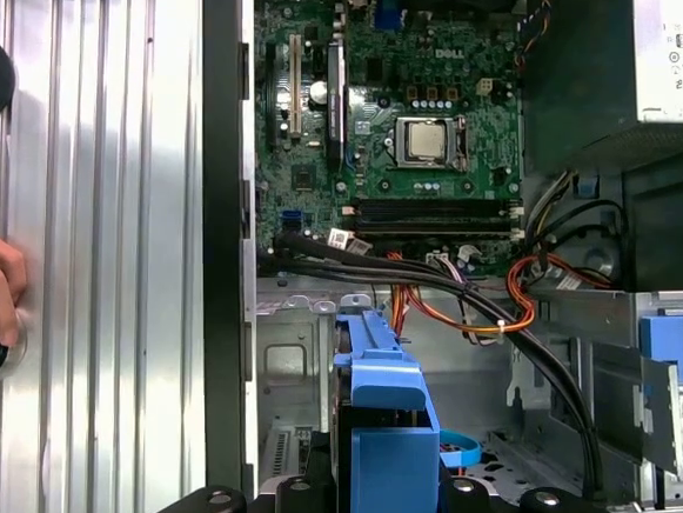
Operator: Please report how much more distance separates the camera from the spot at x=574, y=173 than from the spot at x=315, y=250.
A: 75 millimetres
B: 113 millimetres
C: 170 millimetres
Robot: A: 75 millimetres
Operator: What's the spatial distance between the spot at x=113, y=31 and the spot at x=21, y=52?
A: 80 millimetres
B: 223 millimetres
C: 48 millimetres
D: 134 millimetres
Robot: A: 80 millimetres
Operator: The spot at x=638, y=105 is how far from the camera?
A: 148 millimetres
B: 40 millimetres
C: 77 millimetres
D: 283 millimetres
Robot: D: 283 millimetres
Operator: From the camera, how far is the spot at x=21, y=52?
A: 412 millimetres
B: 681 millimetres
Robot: A: 412 millimetres
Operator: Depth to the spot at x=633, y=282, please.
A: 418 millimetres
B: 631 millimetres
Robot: A: 418 millimetres
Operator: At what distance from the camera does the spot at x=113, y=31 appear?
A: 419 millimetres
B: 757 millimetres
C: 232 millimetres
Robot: A: 419 millimetres
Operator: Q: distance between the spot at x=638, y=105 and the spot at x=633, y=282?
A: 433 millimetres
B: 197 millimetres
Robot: B: 197 millimetres
